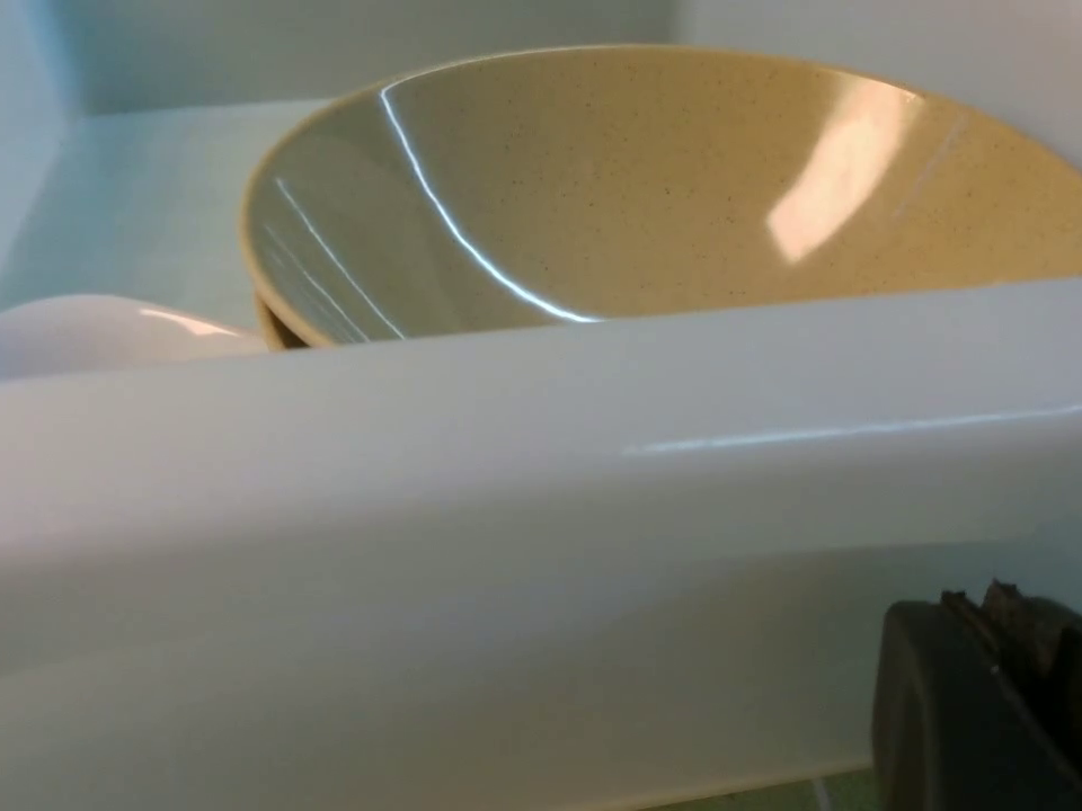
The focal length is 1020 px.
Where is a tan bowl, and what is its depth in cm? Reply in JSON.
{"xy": [576, 184], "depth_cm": 35.1}
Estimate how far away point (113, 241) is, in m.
0.456
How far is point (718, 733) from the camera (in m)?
0.193
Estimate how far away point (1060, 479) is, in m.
0.145
